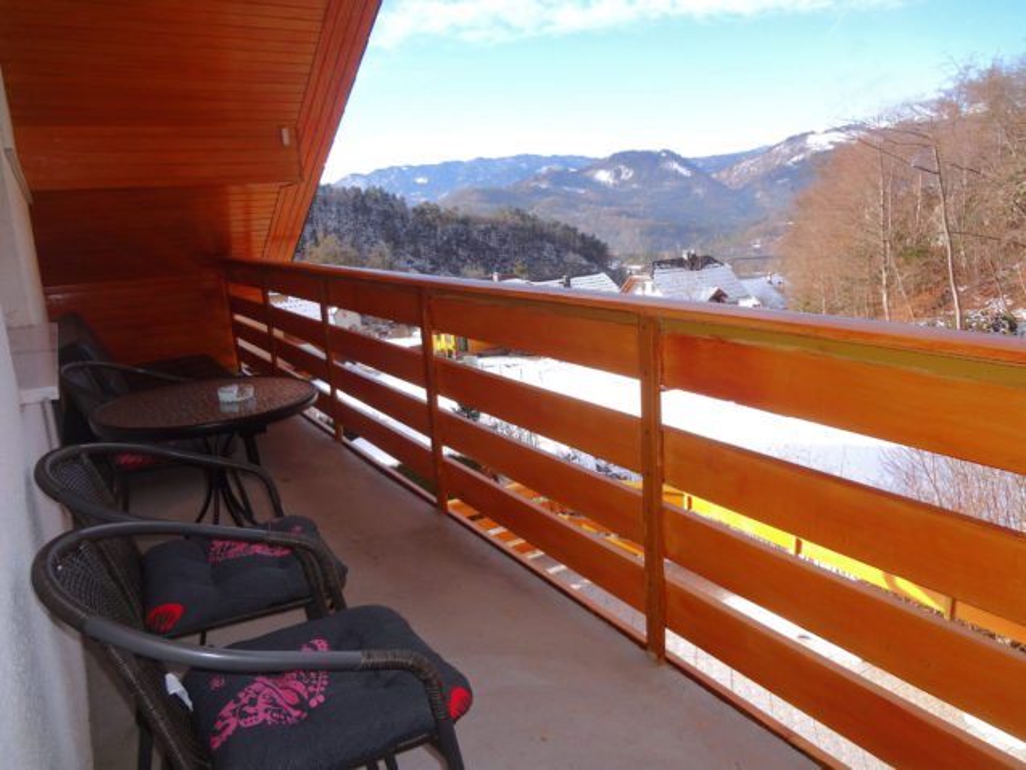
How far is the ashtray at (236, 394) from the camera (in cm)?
250.8
